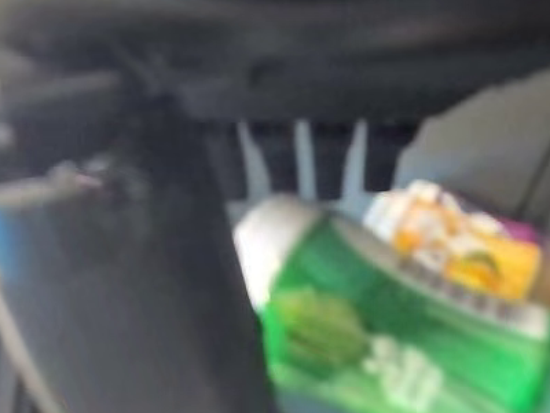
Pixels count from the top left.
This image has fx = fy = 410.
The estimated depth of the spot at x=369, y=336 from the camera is 95 mm.
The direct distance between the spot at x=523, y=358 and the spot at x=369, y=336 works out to 35 mm.
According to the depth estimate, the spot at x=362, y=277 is 98 mm from the camera.
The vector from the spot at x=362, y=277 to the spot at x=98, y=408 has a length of 58 mm.
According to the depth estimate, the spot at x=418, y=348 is 92 mm from the camera.
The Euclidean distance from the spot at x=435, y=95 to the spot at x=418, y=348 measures 58 mm.
